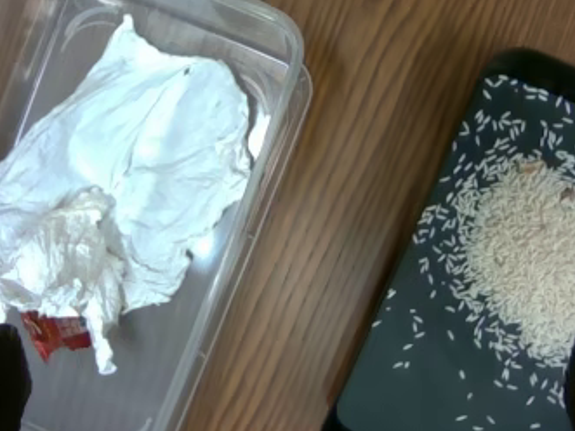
how do i move the hand so it points straight at the black tray located at <393, 423>, left/right and up/down
right 0.063 m / down 0.240 m
how far away is the black tray located at <393, 423> from the camera in this shot
0.364 m
